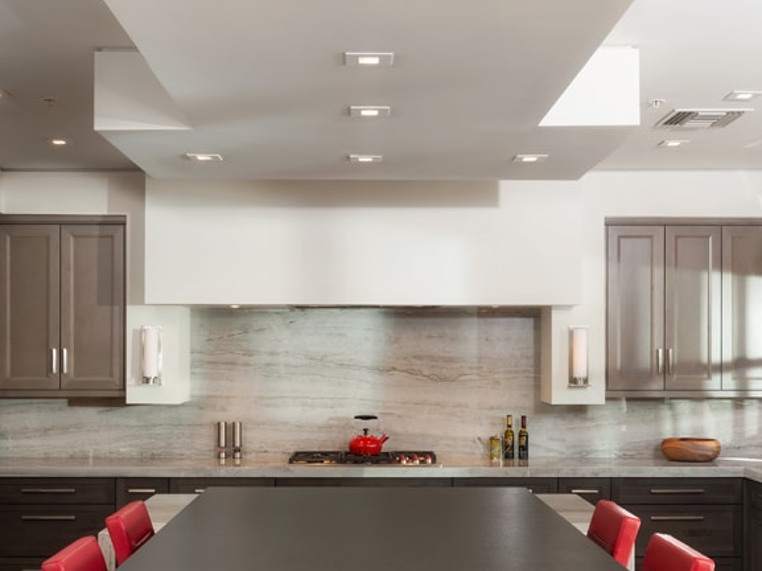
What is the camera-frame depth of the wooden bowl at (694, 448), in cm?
595.3
